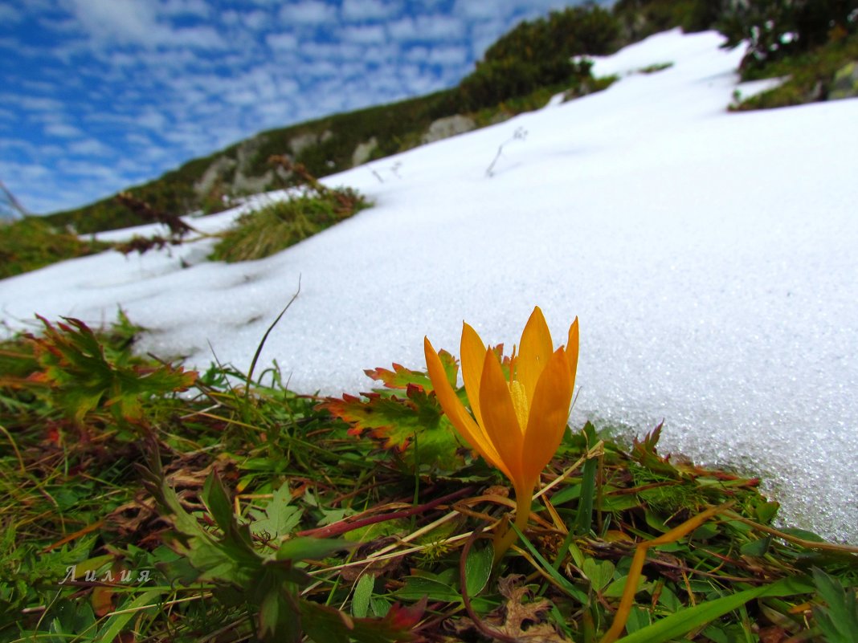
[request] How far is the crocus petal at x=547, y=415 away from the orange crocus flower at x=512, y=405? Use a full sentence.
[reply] The distance from the crocus petal at x=547, y=415 to the orange crocus flower at x=512, y=405 is 1.2 cm.
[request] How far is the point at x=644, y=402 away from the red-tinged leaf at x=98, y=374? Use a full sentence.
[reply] The distance from the point at x=644, y=402 to the red-tinged leaf at x=98, y=374 is 27.8 cm.
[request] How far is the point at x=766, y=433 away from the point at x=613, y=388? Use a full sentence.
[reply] The distance from the point at x=766, y=433 to the point at x=613, y=388 is 6.6 cm.
